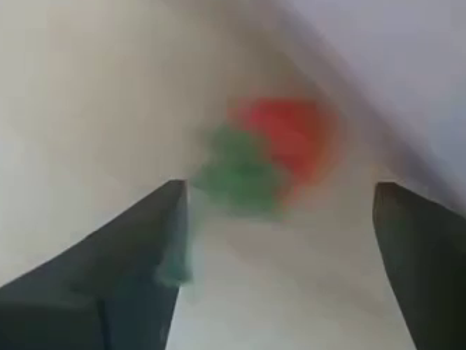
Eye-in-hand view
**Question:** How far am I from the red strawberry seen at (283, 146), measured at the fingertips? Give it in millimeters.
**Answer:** Roughly 14 millimeters.

